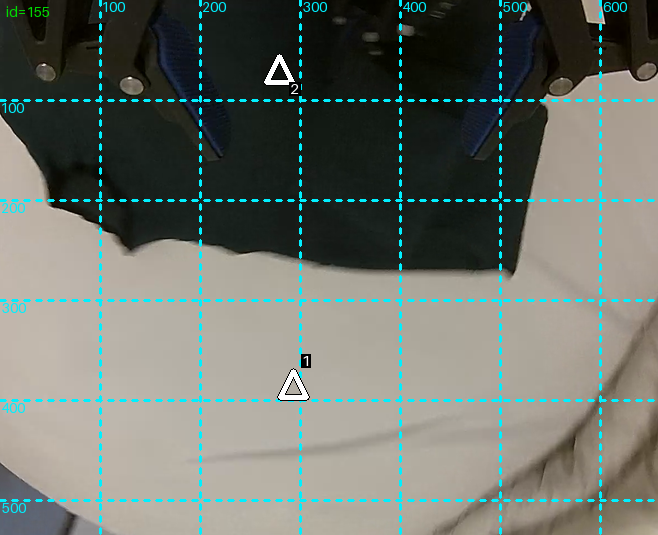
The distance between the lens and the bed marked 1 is 32.4 centimetres.
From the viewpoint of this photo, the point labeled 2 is 19.2 centimetres away.
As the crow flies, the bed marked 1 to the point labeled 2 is 27.6 centimetres.
